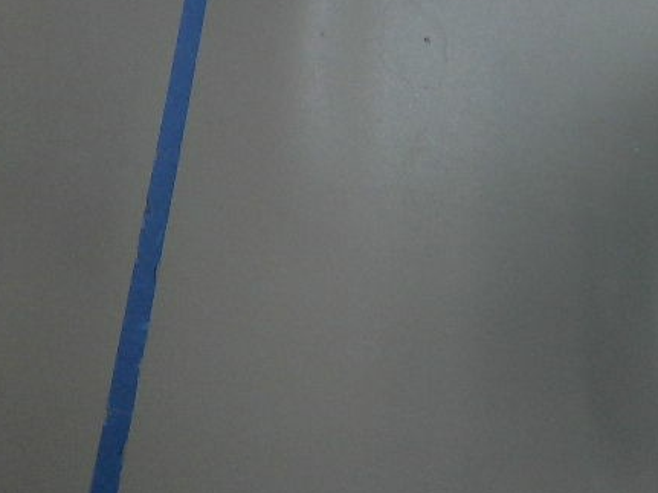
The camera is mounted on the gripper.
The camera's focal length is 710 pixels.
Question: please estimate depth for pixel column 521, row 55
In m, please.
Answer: 0.39 m.

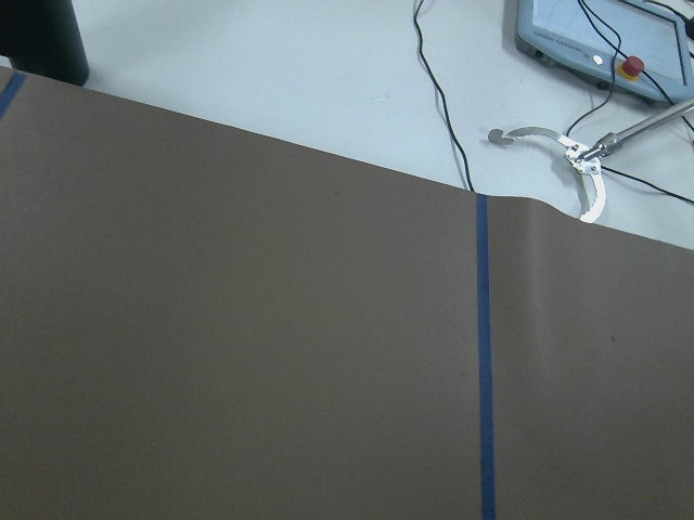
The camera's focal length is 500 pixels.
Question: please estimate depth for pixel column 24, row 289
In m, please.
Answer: 0.34 m.

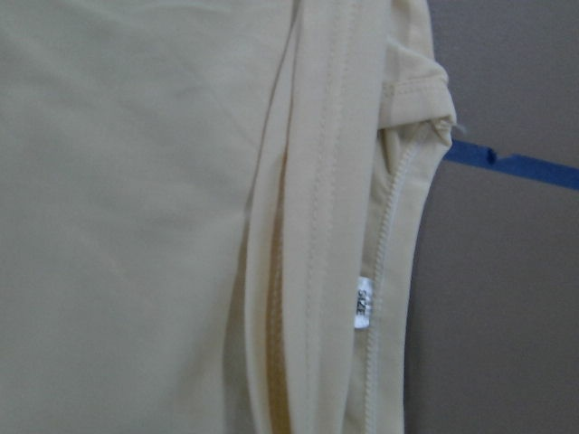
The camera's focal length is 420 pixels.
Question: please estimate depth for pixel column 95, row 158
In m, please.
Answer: 0.16 m.

